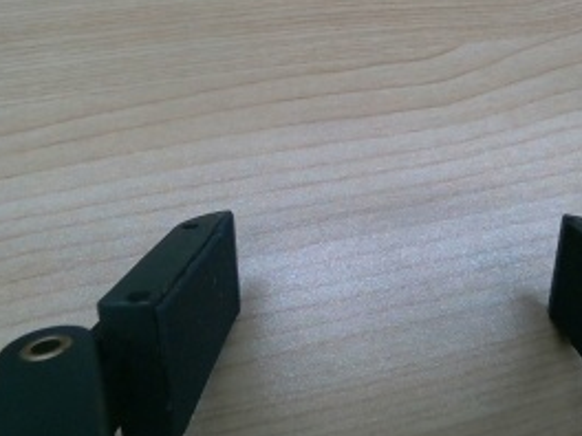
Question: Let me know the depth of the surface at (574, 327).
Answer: It's 3 in away.

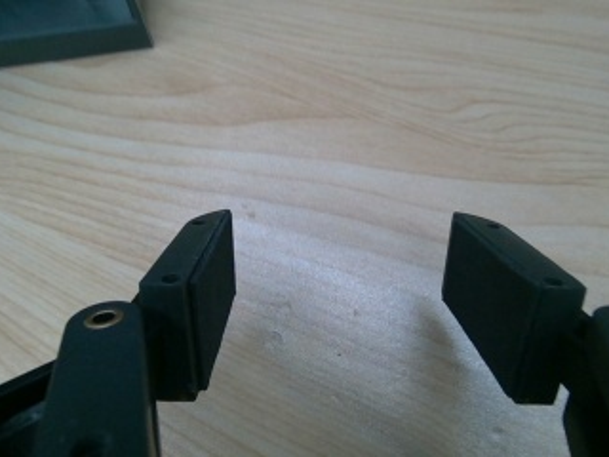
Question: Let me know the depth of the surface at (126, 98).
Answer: It's 7 in away.

